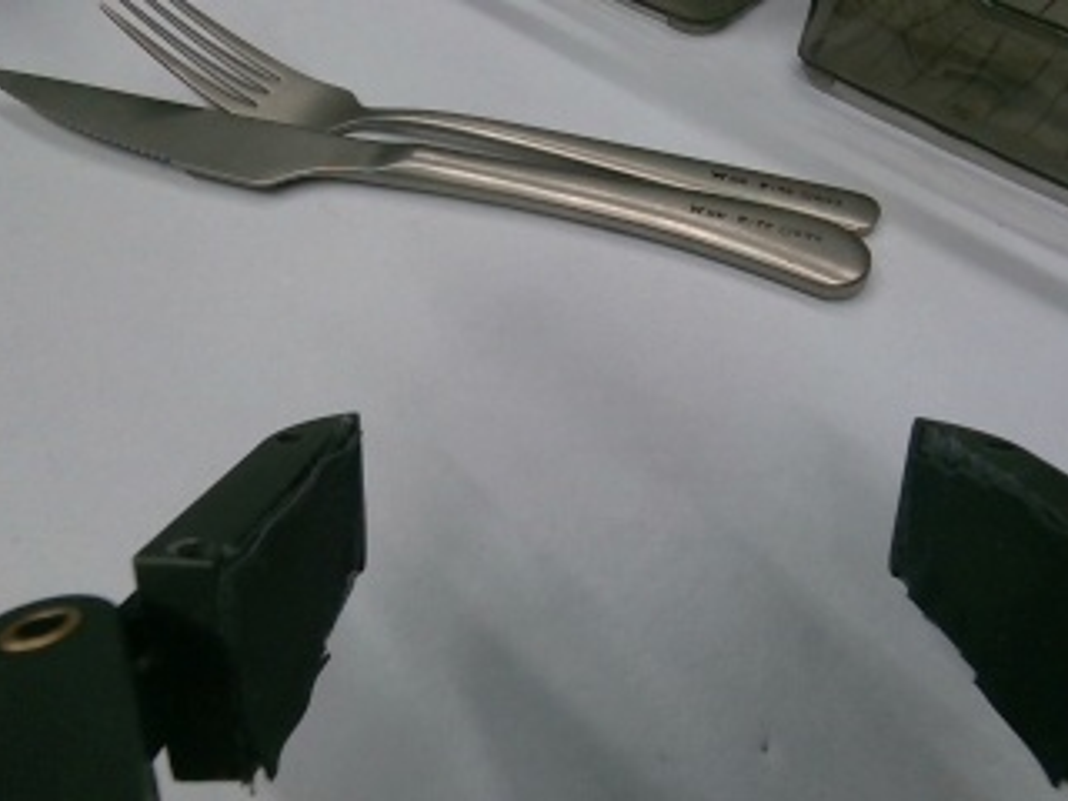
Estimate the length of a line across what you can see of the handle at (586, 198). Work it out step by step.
Physical size ≈ 11.0 cm
Endpoints: (396, 150), (868, 269)
Apparent size = √((868 - 396)² + (269 - 150)²) = 487 px
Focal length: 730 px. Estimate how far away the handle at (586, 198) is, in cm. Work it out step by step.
Distance = focal length · physical size / apparent size = 730 · 11.0 / 487 = 16.5 cm
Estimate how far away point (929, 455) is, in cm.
8.6
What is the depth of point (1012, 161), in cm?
16.4
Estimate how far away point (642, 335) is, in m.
0.145
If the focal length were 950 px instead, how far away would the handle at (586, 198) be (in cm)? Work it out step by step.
Distance = focal length · physical size / apparent size = 950 · 11.0 / 487 = 21.5 cm
